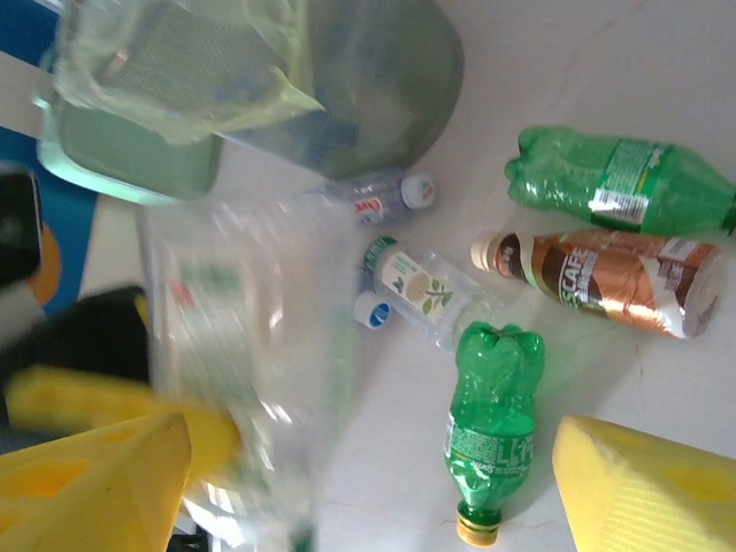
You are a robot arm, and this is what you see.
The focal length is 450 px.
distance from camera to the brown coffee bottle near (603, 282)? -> 27.5 centimeters
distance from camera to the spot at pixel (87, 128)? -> 59.4 centimeters
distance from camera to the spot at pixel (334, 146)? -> 43.0 centimeters
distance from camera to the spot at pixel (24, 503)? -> 6.1 centimeters
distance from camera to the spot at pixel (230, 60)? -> 30.2 centimeters
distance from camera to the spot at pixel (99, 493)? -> 6.5 centimeters
